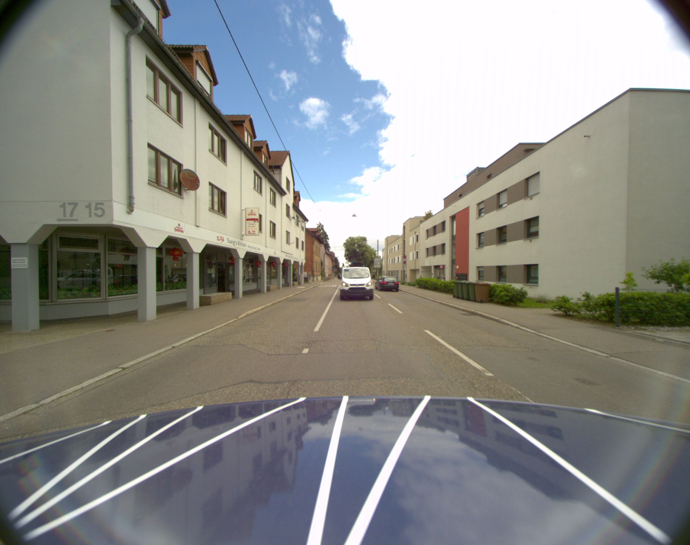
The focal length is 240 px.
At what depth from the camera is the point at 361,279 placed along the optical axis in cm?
1464

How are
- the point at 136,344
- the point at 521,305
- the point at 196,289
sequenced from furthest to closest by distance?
the point at 521,305 > the point at 196,289 > the point at 136,344

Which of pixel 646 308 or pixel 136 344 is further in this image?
pixel 646 308

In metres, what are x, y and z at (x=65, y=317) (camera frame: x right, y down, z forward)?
(-9.60, 1.45, 8.26)

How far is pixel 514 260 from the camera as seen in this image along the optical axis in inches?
687

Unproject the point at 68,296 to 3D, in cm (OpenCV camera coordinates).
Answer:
(-976, 76, 850)

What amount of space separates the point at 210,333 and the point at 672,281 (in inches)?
592

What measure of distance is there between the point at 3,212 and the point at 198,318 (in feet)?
18.5

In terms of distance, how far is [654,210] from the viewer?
10.4m

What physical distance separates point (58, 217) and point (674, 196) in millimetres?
22392

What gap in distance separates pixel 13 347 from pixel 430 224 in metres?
36.7

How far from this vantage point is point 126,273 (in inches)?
518

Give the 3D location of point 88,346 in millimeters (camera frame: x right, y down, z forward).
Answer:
(-6212, 1706, 5836)

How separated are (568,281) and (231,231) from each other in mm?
18615

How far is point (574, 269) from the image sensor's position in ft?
42.1

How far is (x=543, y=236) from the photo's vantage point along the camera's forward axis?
14.8 m

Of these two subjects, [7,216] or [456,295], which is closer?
[7,216]

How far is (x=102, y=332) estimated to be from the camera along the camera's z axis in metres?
7.13

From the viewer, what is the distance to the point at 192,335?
268 inches

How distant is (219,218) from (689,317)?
1738cm

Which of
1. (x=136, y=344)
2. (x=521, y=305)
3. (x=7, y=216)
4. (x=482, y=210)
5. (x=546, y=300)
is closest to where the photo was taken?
(x=136, y=344)

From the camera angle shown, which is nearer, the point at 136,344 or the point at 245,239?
the point at 136,344

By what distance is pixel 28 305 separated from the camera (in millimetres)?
6791
